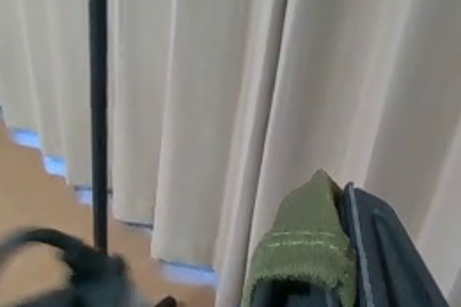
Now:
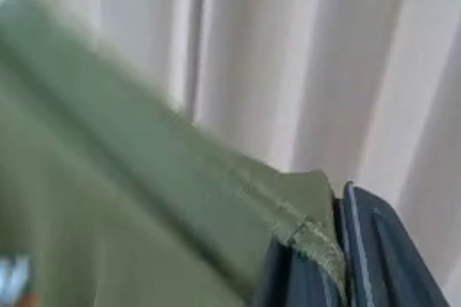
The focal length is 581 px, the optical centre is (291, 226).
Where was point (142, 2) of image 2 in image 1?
[222, 0]
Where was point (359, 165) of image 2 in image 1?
[440, 177]
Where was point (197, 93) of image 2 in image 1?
[274, 95]
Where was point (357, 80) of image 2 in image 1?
[447, 87]
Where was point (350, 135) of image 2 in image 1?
[434, 145]
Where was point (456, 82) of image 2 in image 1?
out of view
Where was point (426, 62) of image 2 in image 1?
out of view
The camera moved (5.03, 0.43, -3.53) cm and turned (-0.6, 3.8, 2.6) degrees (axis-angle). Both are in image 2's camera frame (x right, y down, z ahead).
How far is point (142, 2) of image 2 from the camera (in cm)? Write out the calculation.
In image 1: (222, 0)
Lens distortion: small
Without the rotation = (222, 0) rotated by (0.6, -3.8, -2.6) degrees = (172, -5)
Shift in x = 172 − 142 = 30 px
Pixels from centre = 172 − 291 = -119 px
Depth = (focal length × move right − pixels from centre × move ahead) ÷ shift = (581 × 5.03 − (-119) × (-3.53)) ÷ 30 = (2922.43 − 420.07) ÷ 30 = 2502.36 ÷ 30 = 83.4 cm
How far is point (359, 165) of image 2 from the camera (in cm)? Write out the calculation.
In image 1: (440, 177)
Lens distortion: small
Without the rotation = (440, 177) rotated by (0.6, -3.8, -2.6) degrees = (397, 166)
Shift in x = 397 − 359 = 38 px
Pixels from centre = 397 − 291 = 106 px
Depth = (focal length × move right − pixels from centre × move ahead) ÷ shift = (581 × 5.03 − 106 × (-3.53)) ÷ 38 = (2922.43 − (-374.18)) ÷ 38 = 3296.61 ÷ 38 = 86.8 cm
